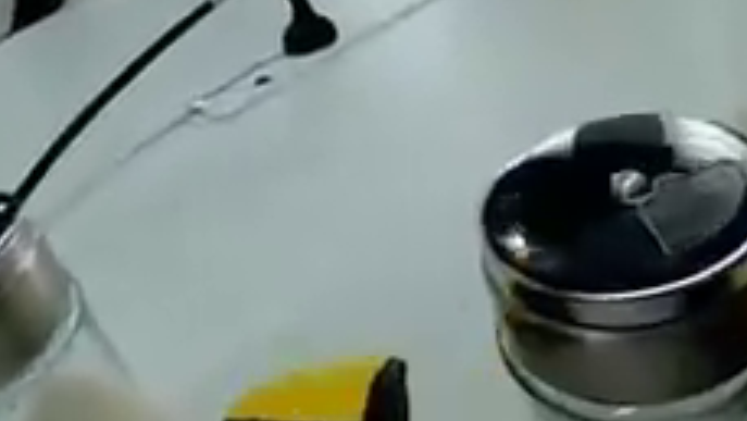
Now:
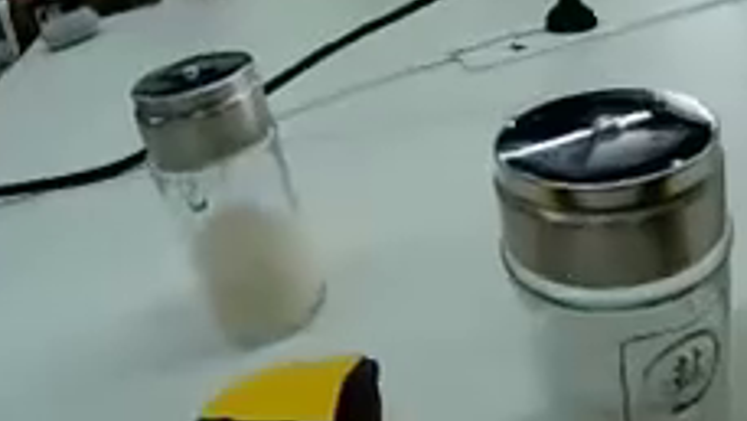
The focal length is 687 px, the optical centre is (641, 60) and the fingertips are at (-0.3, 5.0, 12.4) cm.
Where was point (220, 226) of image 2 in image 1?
out of view
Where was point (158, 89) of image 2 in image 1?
out of view
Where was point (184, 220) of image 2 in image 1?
out of view
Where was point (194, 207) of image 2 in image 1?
[5, 416]
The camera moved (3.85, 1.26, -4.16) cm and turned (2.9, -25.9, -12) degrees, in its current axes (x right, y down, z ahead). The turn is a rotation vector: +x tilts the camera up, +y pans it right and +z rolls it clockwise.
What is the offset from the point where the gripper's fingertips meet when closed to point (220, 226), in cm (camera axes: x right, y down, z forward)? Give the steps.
In image 1: out of view, so can't triangulate
Depth: about 17.3 cm
Right of the camera: about -12.6 cm
Down from the camera: about 5.0 cm
From the fingertips = (right, down, depth) - fingertips = (-12.6, 5.0, 17.3) - (-0.3, 5.0, 12.4) = (-12.3, 0.0, 4.9) cm
Would the fingertips close on that exact spot? no
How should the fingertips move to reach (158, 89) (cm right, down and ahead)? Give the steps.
In image 1: out of view, so can't triangulate
Depth: about 16.4 cm
Right of the camera: about -14.1 cm
Down from the camera: about 0.8 cm
From the fingertips = (right, down, depth) - fingertips = (-14.1, 0.8, 16.4) - (-0.3, 5.0, 12.4) = (-13.8, -4.2, 4.0) cm
Would the fingertips close on that exact spot? no
